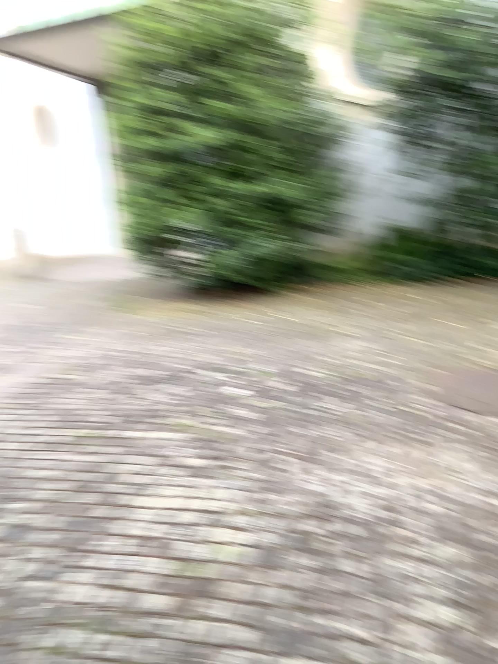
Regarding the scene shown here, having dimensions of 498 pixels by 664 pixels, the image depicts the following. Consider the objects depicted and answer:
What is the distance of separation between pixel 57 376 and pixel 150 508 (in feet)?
8.52

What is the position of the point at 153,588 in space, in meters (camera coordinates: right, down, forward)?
(-0.37, 0.99, 2.12)

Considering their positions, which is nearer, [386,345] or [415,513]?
[415,513]

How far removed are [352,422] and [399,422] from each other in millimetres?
277

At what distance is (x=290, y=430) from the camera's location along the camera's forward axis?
3375mm

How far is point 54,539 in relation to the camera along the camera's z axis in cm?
250

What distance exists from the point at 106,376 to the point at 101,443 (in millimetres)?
1390

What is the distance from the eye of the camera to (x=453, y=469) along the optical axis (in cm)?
274

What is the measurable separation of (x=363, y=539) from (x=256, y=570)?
46 cm

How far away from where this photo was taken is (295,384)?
13.7 ft

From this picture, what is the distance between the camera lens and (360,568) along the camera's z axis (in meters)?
2.10

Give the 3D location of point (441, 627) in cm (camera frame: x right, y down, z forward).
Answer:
(62, 96, 179)

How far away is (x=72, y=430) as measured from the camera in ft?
12.1

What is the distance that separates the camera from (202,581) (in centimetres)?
213

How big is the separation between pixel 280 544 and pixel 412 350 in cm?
285

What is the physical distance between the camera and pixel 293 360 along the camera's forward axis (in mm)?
4707

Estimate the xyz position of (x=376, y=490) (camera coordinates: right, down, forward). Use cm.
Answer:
(60, 76, 262)

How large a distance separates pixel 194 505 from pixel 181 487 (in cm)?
20

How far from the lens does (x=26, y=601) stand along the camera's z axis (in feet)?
6.95
